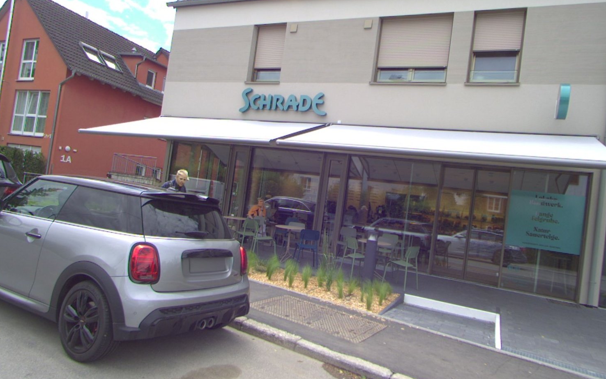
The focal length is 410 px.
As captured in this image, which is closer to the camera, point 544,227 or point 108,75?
point 544,227

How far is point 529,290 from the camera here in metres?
8.90

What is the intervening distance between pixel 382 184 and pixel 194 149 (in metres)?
7.94

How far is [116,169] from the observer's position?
2285 cm

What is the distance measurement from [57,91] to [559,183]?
21882mm

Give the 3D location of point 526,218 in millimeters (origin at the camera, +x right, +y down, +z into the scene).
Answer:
(4970, 609, 8811)

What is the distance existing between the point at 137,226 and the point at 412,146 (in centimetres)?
573

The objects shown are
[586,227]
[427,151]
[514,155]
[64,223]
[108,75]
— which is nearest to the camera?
[64,223]

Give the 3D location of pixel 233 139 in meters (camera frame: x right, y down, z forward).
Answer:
(-1.46, -1.00, 8.63)

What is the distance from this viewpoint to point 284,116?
1152cm

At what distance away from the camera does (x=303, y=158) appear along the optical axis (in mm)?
13938

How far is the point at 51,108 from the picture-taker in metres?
20.3

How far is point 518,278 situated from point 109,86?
69.8 feet

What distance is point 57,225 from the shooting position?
3748 millimetres

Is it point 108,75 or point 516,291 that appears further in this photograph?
point 108,75

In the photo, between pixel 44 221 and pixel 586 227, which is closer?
pixel 44 221

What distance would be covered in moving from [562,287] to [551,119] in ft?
15.2

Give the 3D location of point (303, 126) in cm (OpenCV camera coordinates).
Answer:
(2, -156, 1048)

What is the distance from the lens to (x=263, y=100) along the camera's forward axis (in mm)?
11713

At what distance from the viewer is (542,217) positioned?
8.66 m

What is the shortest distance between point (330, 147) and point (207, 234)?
4.24 m

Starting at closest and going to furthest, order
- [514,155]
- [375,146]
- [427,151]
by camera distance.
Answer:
[514,155]
[427,151]
[375,146]

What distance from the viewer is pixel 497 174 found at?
30.8 feet
